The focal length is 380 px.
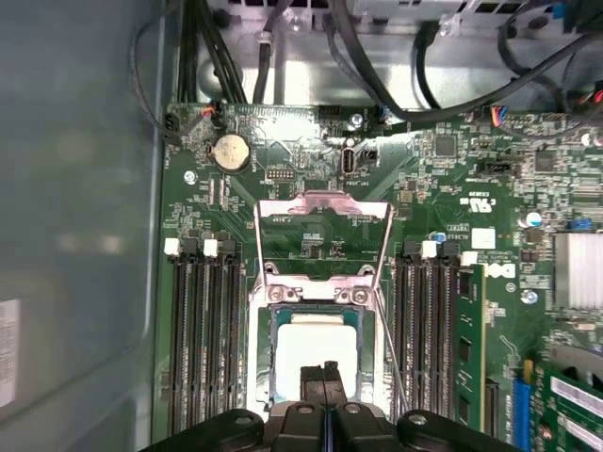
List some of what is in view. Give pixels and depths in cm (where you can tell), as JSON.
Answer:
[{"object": "pale silvery square cpu", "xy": [316, 340], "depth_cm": 20.2}, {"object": "thin silvery framed cpu cover", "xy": [325, 202]}]

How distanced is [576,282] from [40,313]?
0.820ft

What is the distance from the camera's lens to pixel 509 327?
8.28 inches

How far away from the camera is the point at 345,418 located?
10.2 centimetres

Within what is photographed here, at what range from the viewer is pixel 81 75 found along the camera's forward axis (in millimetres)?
138

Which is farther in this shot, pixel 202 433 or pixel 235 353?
pixel 235 353

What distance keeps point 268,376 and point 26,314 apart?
0.416 ft

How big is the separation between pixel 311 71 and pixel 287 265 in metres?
0.122

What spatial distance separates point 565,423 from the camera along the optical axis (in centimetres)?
17.2

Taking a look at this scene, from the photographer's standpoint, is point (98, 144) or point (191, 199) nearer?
point (98, 144)

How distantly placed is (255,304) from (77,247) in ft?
0.321

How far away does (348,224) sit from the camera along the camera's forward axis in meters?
0.213

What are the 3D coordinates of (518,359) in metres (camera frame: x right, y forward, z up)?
(0.124, 0.209, -0.073)

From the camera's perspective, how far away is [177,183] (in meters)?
0.215

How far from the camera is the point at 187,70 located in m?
0.233

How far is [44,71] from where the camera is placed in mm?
118

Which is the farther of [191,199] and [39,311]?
[191,199]

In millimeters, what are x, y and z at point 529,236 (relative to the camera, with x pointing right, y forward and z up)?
(130, 209, -4)
